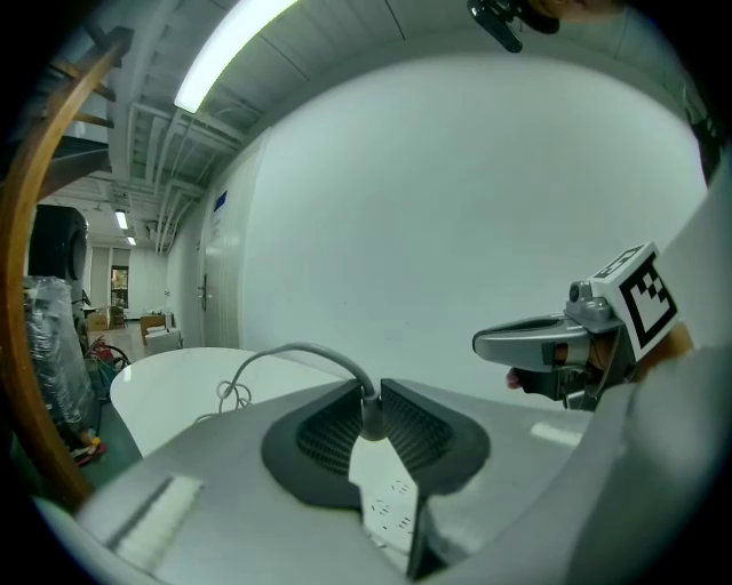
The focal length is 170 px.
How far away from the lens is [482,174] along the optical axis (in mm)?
344

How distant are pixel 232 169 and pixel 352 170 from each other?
129.3 centimetres

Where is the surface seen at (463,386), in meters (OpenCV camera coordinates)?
(0.240, 0.235, 0.373)

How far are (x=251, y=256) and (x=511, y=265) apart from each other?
103.3 centimetres

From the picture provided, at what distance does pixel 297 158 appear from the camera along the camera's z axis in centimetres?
63.3

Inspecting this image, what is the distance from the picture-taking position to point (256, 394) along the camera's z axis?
378 mm

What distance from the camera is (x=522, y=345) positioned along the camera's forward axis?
0.110 meters

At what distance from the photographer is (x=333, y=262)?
0.540m

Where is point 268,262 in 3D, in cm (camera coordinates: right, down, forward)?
(-44.5, -14.1, 69.7)

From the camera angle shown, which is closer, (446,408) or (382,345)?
(446,408)

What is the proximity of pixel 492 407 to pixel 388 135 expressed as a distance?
2.280 ft

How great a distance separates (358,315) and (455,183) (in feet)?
1.489

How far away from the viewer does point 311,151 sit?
0.596m

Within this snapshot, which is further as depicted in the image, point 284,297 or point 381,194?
point 284,297

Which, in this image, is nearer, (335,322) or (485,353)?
(485,353)

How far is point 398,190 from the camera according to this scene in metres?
0.443

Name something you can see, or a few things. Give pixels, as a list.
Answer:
- cord (317,350)

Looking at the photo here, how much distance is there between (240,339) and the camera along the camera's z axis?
81.1 cm
